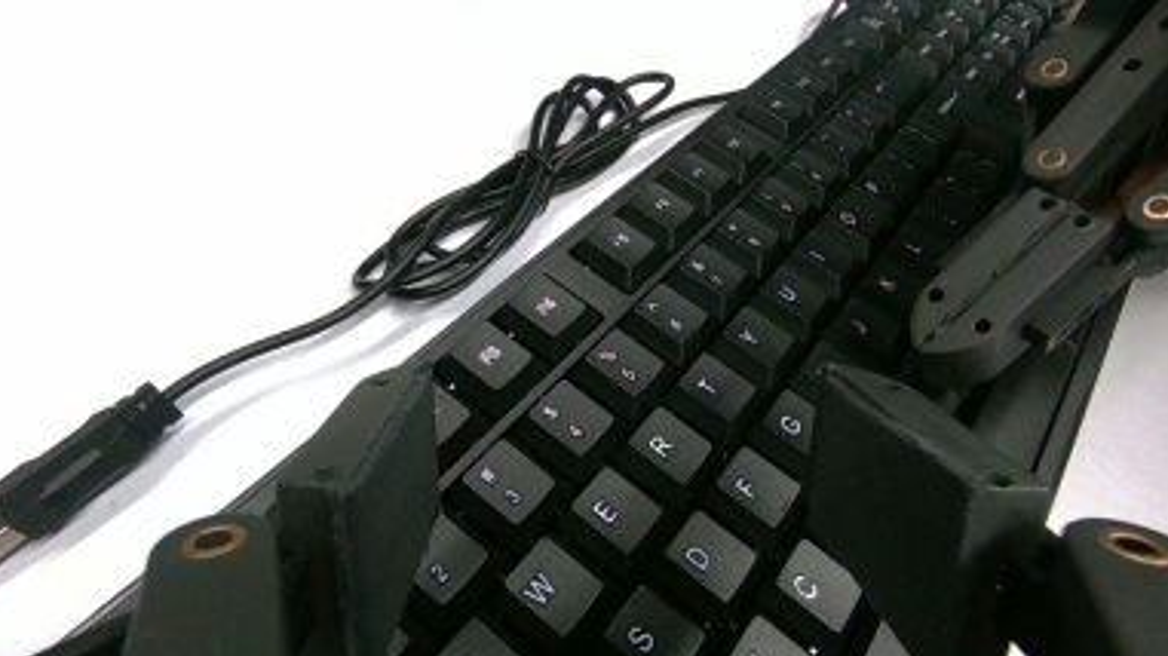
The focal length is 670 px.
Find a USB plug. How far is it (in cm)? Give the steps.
Pixel: (59, 482)
Endpoints: (38, 457), (75, 509)
Size in the image = √((75 − 38)² + (509 − 457)²) = 64 px
Real size ≈ 1.2 cm
Distance from the camera = focal length × real size ÷ size in the image = 670 × 1.2 ÷ 64 = 12.6 cm
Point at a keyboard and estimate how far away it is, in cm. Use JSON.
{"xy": [633, 605], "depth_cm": 11.9}
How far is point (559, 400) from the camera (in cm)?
13.9
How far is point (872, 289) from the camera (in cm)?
17.1
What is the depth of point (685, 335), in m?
0.153
